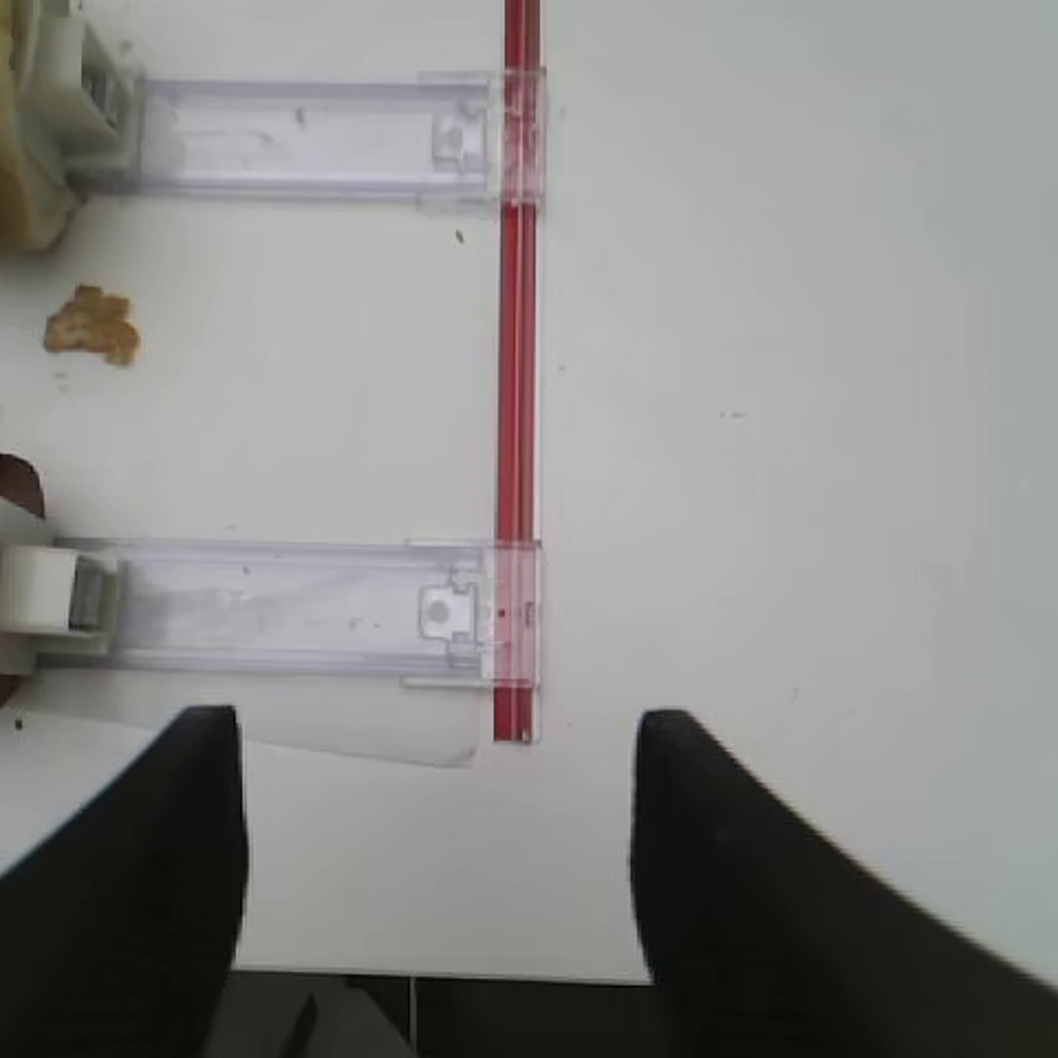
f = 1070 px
Which side edge, right or left, would the crumb leave the frame through if it took the longest horizontal path out?
Answer: right
Assuming grippers parked at each side edge of the image and the closer one picks things up, will the right gripper pick up the crumb?
Answer: no
